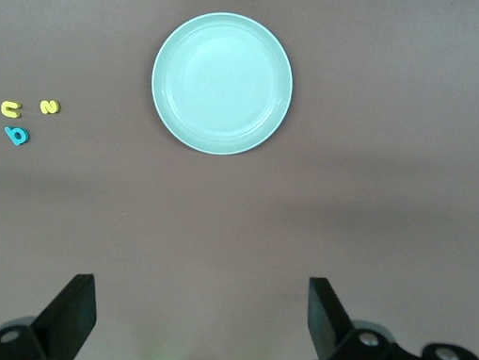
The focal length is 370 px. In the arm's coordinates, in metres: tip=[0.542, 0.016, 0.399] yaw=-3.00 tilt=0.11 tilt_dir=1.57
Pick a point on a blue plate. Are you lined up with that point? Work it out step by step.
Blue plate: at (221, 79)
Where the gripper would land: (223, 134)
Gap right in the image ~ -0.001 m
Gap up in the image ~ 0.081 m
Image right, in the arm's axes = (cos(yaw), sin(yaw)) = (cos(-3.00), sin(-3.00)) = (-0.990, -0.141)
Image up, in the arm's axes = (-sin(yaw), cos(yaw)) = (0.141, -0.990)
Move = gap right * image right + gap up * image up = -0.001 * (-0.990, -0.141) + 0.081 * (0.141, -0.990) = (0.012, -0.080) m
Goal = tip + move = (0.542, 0.016) + (0.012, -0.080) = (0.554, -0.064) m
Distance to move = sqrt(0.012**2 + (-0.080)**2) = 0.081 m
Lined up (within 0.02 m)? 0.081 >= 0.02, so no
